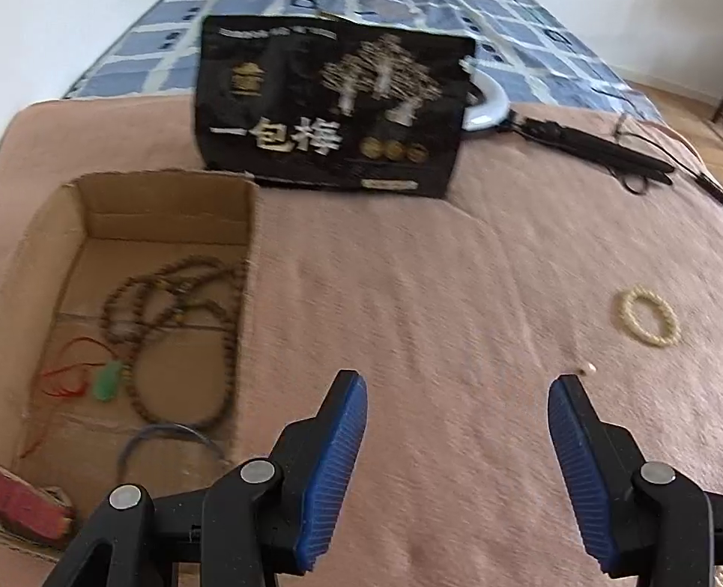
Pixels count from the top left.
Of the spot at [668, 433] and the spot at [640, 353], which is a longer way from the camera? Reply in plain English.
Of the spot at [668, 433] and the spot at [640, 353], the one with the larger depth is the spot at [640, 353].
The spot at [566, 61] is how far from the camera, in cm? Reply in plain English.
The spot at [566, 61] has a depth from the camera of 78.3 cm.
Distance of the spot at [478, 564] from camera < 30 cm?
yes
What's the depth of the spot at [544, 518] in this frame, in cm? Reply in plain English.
The spot at [544, 518] lies at roughly 24.0 cm from the camera.
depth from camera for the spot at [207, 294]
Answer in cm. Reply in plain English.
The camera sees the spot at [207, 294] at a depth of 32.0 cm.
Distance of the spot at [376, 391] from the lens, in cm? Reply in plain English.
The spot at [376, 391] sits 29.2 cm from the camera.
